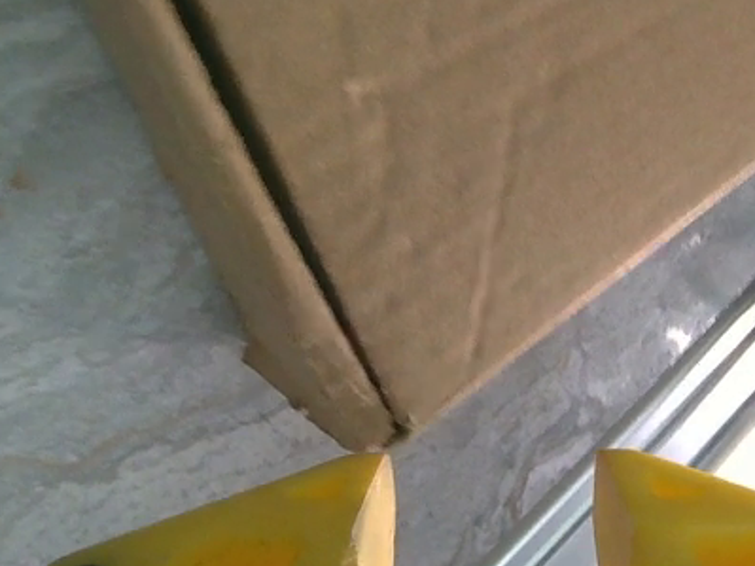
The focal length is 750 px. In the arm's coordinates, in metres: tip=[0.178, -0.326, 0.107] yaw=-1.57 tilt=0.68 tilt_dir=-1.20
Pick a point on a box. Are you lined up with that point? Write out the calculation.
Box: at (453, 23)
Going straight down, the gripper lands at: (342, 377)
Gap right in the picture ≈ 0.023 m
Gap up in the picture ≈ 0.059 m
Picture right, in the arm's axes = (cos(yaw), sin(yaw)) = (cos(-1.57), sin(-1.57)) = (0.001, -1.000)
Picture up, in the arm's axes = (-sin(yaw), cos(yaw)) = (1.000, 0.001)
Move = gap right × picture right + gap up × picture up = 0.023 × (0.001, -1.000) + 0.059 × (1.000, 0.001) = (0.059, -0.023) m
New position = tip + move = (0.178, -0.326) + (0.059, -0.023) = (0.237, -0.349) m
Length of the move = √(0.059² + (-0.023)²) = 0.063 m
Lined up (within 0.02 m)? 0.063 ≥ 0.02, so no
